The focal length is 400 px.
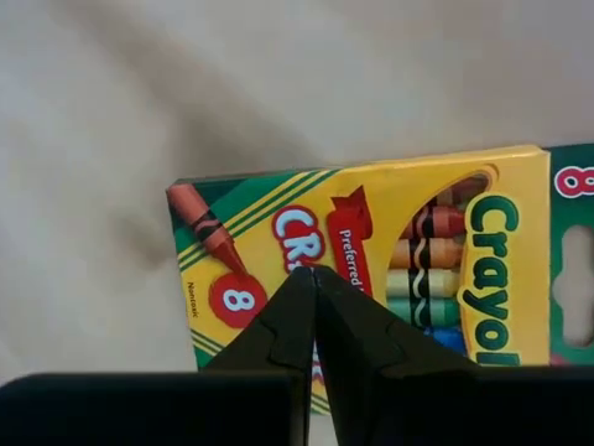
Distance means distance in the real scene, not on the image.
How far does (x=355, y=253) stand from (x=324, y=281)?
0.40 inches

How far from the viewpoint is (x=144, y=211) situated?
4.36 inches

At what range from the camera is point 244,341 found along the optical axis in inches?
2.67

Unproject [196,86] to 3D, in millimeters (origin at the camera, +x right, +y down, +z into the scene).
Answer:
(-25, -34, 99)

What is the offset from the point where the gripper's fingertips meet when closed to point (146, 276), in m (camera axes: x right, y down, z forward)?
(-0.050, -0.003, 0.005)

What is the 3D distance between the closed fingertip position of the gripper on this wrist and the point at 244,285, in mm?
21

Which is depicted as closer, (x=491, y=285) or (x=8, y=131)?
(x=491, y=285)

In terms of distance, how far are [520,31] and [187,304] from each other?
0.328 ft

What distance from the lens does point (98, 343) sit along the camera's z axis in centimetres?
12.6

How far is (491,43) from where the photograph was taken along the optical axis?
8.2 centimetres

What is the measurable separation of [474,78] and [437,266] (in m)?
0.042

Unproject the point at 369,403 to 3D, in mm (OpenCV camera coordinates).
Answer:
(12, 30, 69)

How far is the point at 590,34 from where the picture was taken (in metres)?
0.078

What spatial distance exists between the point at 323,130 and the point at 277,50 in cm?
2.1

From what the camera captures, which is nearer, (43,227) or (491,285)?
(491,285)

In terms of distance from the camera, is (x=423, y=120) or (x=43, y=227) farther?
(x=43, y=227)

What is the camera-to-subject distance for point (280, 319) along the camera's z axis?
0.250 feet

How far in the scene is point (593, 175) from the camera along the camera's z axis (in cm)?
8.3

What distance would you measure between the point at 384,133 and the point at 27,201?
107mm

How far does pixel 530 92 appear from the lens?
0.083m

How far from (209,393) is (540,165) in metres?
0.079

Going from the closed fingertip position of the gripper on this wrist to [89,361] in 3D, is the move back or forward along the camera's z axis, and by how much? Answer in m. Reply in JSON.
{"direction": "forward", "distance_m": 0.020}

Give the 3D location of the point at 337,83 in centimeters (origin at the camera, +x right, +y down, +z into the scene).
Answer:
(0.9, -3.1, 9.1)

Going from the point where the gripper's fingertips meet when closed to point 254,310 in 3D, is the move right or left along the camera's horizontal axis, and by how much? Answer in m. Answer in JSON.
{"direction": "left", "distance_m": 0.018}

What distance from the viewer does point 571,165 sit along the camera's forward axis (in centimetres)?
8.3
